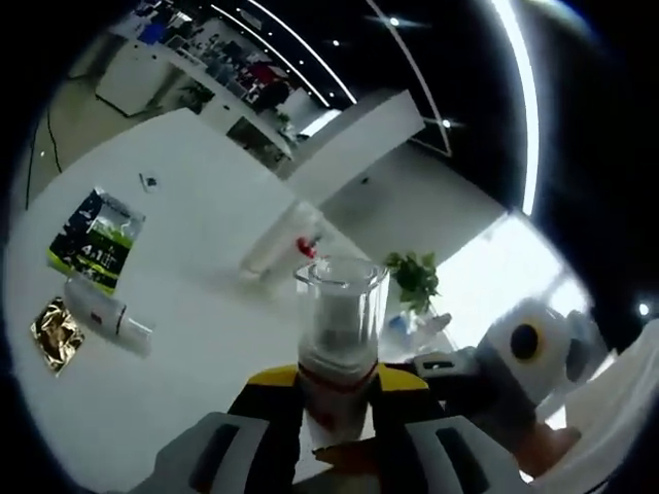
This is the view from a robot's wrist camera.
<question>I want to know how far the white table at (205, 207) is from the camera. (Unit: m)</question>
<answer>about 0.39m</answer>
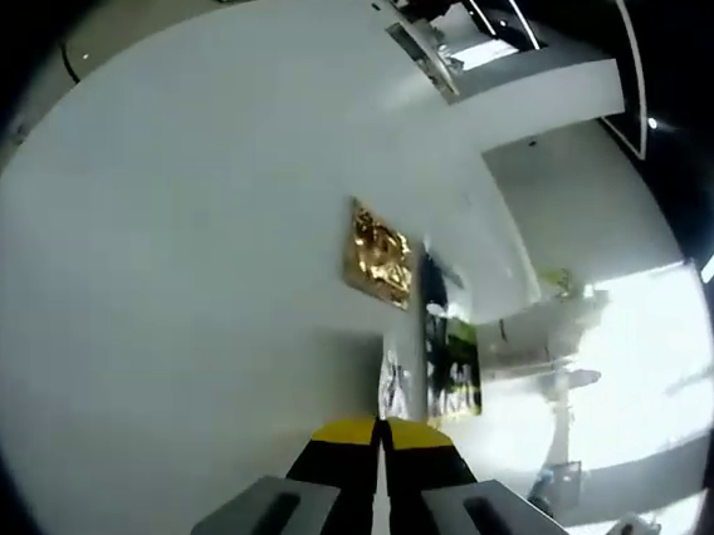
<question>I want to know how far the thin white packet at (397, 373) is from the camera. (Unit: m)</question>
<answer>about 0.15m</answer>
